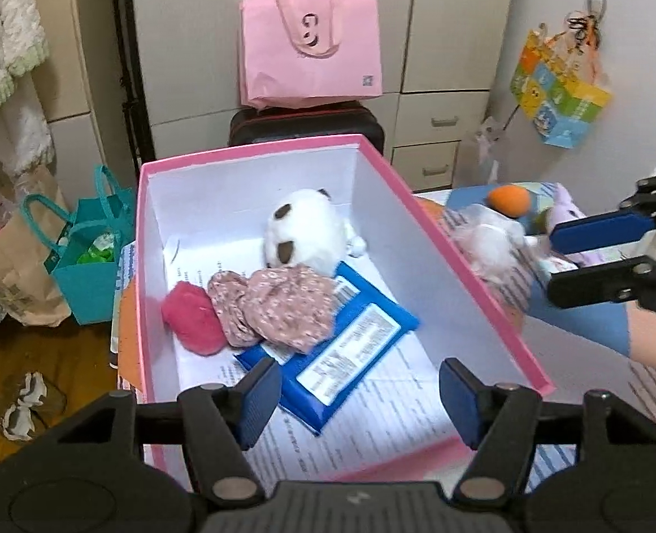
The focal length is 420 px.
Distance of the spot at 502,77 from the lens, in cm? around 117.6 centimetres
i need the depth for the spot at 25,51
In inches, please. around 26.0 inches
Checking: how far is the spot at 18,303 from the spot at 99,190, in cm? around 38.2 centimetres
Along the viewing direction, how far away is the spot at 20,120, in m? around 0.819 metres
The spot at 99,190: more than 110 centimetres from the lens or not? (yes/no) no
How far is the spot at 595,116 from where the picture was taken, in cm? around 82.2 centimetres
